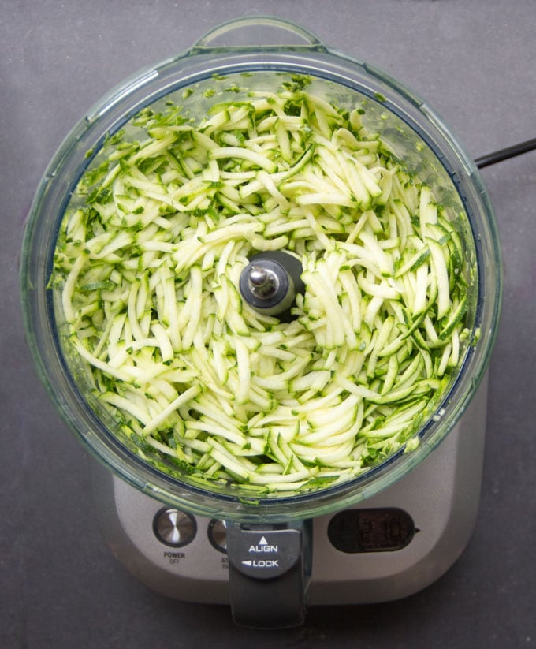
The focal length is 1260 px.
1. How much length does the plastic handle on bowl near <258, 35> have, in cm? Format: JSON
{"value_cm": 6.0}
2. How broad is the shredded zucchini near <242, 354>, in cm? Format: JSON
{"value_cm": 20.5}
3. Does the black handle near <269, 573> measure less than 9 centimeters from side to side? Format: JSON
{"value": true}
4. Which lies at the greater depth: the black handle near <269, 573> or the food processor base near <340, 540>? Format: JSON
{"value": "food processor base"}
